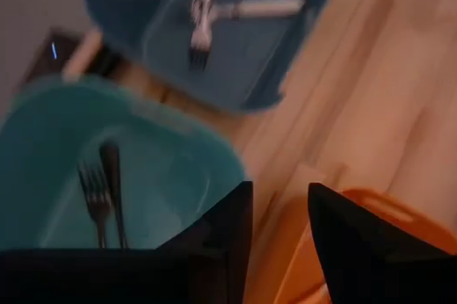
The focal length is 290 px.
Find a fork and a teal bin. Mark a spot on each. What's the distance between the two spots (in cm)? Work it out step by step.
Fork: pixel (91, 176), depth ≈ 30.8 cm
Teal bin: pixel (183, 172), depth ≈ 33.3 cm
Gap in the image plane ≈ 9.3 cm
Depth gap = 33.3 - 30.8 = 2.5 cm
Straight-line distance = √(gap in the image plane² + depth gap²) = √(9.3² + 2.5²) = 9.6 cm
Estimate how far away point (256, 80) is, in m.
0.360
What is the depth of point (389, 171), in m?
0.403
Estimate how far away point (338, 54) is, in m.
0.394
